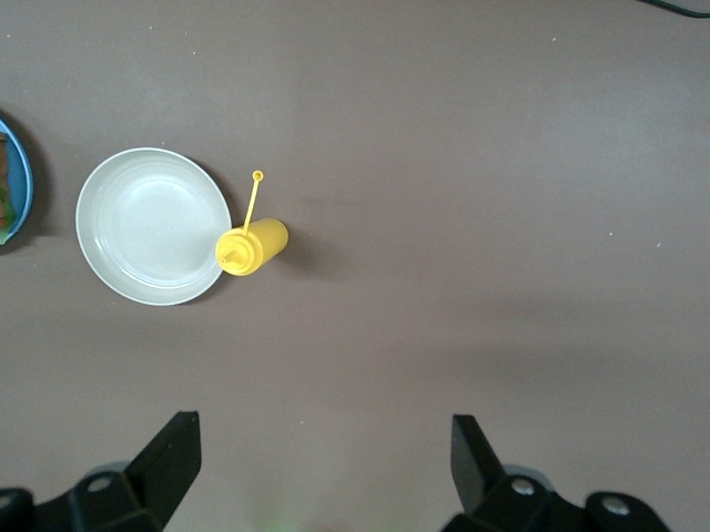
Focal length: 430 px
1. Work out how far the point at [193, 290] is from the camera's viewpoint.
55.2 cm.
2. Depth to the blue plate at [21, 184], please.
53.8 cm.
3. Depth to the point at [665, 81], please.
51.2 cm.
4. Please compute the straight-line distance between the point at [690, 429] and the blue plate at [21, 184].
95.7 cm.
